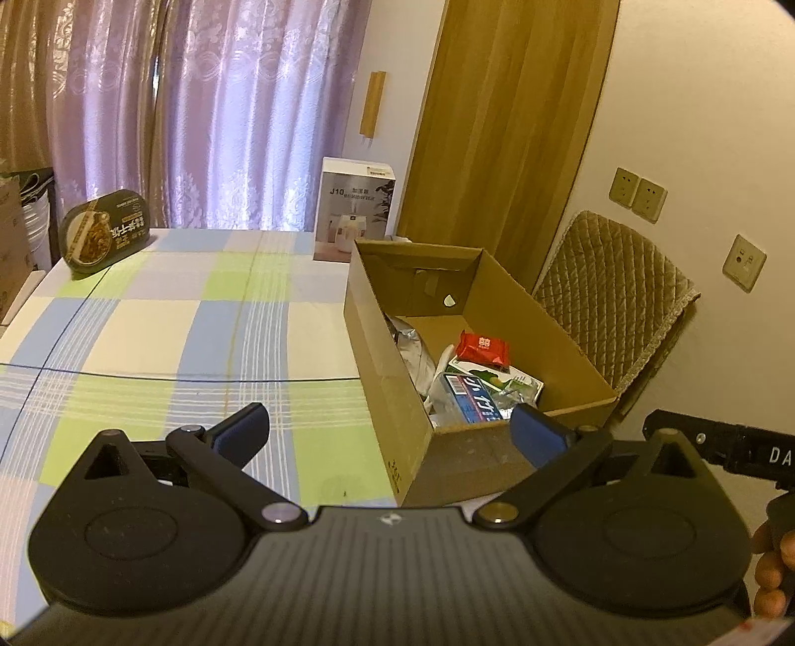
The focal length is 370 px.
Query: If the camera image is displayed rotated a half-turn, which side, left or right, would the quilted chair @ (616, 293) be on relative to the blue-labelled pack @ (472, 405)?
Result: Left.
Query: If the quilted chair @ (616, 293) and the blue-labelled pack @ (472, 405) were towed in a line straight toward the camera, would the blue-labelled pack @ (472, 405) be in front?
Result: Yes.
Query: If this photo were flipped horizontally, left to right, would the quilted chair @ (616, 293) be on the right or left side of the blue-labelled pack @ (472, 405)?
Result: Left.
